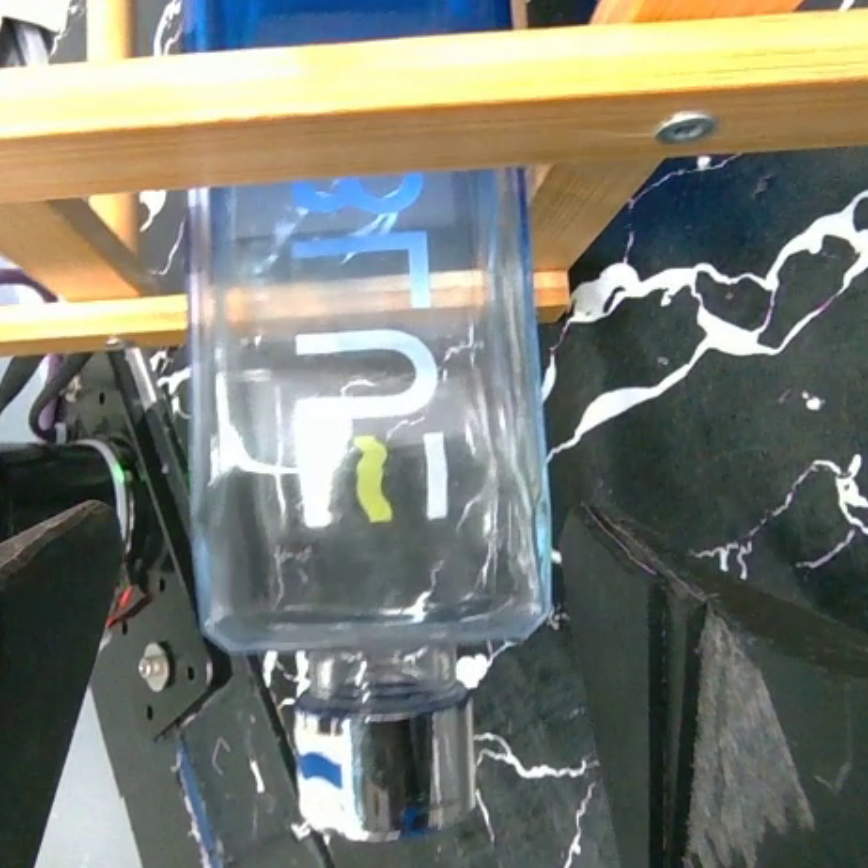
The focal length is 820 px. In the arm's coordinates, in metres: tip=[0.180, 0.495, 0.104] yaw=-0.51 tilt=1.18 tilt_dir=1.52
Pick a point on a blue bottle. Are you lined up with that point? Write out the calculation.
Blue bottle: at (369, 493)
Where the gripper would land if it went straight down: (341, 521)
Error right in the image ≈ 0.014 m
Error up in the image ≈ 0.004 m
Image right, in the arm's axes = (cos(yaw), sin(yaw)) = (cos(-0.51), sin(-0.51)) = (0.873, -0.488)
Image up, in the arm's axes = (-sin(yaw), cos(yaw)) = (0.488, 0.873)
Move = error right × image right + error up × image up = 0.014 × (0.873, -0.488) + 0.004 × (0.488, 0.873) = (0.014, -0.003) m
Target = tip + move = (0.180, 0.495) + (0.014, -0.003) = (0.194, 0.492) m
Distance to move = √(0.014² + (-0.003)²) = 0.014 m
Lined up (within 0.02 m)? 0.014 < 0.02, so yes
